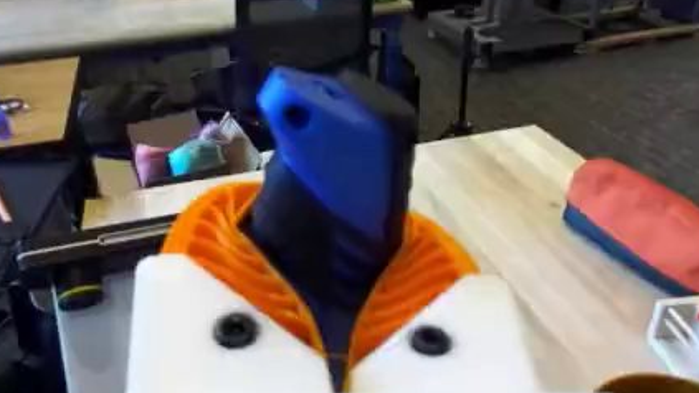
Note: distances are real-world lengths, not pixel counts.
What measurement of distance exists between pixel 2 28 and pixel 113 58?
1.513ft

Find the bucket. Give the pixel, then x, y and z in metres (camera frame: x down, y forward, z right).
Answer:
(694,390), at (0.143, 0.462, 0.255)

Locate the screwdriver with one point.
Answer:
(331,189)

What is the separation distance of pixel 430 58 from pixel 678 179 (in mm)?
1910

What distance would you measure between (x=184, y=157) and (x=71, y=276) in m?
0.811

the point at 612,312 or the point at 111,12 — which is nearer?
the point at 612,312

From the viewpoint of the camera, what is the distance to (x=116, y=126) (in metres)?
2.290

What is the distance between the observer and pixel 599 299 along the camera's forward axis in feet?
2.261

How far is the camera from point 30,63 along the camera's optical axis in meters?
1.752

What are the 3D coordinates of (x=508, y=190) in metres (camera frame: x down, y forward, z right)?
(-0.009, 0.892, 0.231)

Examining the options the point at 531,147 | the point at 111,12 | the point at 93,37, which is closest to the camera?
the point at 531,147

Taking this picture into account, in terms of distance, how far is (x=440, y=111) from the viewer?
338.6 cm

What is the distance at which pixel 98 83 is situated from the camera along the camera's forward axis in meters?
2.597

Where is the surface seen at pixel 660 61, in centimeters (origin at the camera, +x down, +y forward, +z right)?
(-89.3, 402.7, 204.9)

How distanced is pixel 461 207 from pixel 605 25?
418.9 cm

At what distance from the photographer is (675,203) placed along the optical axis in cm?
69.3

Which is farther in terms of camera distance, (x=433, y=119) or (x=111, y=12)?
(x=433, y=119)

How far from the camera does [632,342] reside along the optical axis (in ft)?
2.082

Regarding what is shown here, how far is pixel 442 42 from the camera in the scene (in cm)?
443.7
